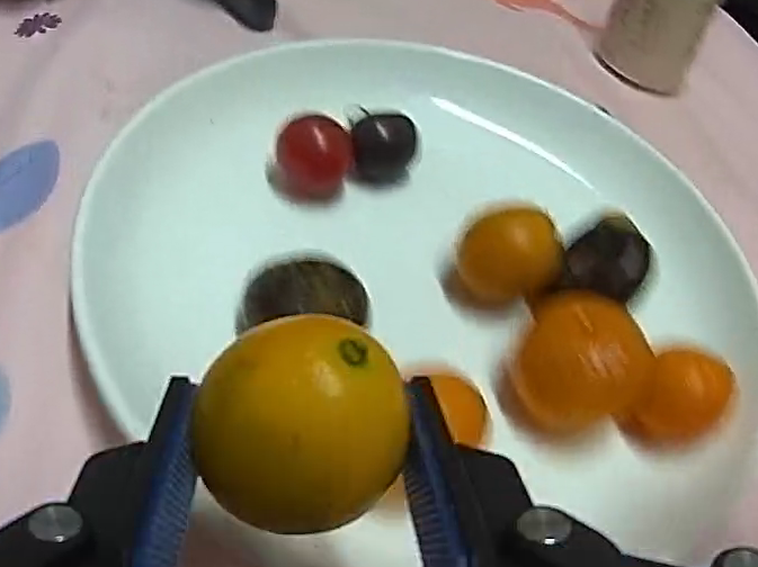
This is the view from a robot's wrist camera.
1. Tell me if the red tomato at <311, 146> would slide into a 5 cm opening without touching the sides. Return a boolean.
true
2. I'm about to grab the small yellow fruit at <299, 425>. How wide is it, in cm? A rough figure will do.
about 3 cm
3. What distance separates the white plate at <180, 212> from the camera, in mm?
about 251 mm
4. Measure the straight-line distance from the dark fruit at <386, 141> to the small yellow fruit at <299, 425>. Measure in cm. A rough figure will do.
about 19 cm
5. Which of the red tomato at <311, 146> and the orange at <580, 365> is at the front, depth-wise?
the orange
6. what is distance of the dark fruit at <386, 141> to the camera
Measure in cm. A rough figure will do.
about 27 cm
